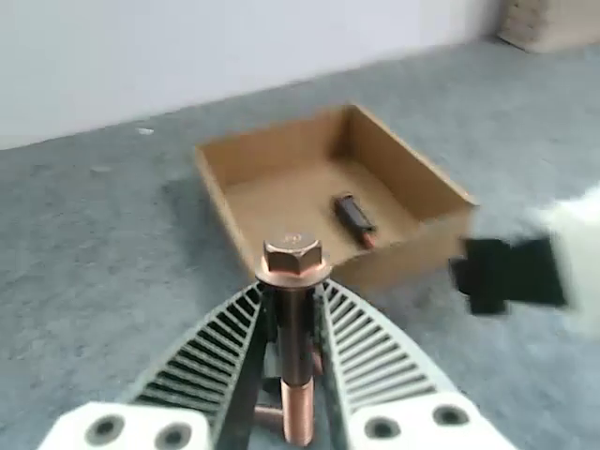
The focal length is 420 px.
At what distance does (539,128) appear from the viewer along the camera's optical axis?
17.42 inches

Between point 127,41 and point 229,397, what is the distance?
417mm

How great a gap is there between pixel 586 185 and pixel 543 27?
0.937 ft

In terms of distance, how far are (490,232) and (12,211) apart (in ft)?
1.284

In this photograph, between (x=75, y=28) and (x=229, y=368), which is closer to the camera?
(x=229, y=368)

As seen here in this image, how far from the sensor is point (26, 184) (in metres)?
0.382

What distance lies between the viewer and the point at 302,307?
11.7 centimetres

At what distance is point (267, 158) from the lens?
0.371m

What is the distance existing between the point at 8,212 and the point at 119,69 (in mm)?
171

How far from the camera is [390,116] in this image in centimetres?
46.1

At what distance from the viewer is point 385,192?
35.8 cm

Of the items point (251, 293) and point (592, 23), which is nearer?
point (251, 293)

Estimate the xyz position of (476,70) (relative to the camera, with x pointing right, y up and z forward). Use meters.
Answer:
(0.227, 0.197, 0.545)

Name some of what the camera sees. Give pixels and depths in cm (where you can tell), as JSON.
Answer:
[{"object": "copper bolt", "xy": [293, 355]}, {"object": "white wall", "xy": [187, 46], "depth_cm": 43.7}]

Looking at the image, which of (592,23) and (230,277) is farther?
(592,23)

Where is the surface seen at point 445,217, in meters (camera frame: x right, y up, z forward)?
(0.103, 0.005, 0.298)

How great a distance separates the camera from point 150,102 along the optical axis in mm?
457

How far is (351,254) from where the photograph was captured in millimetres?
314
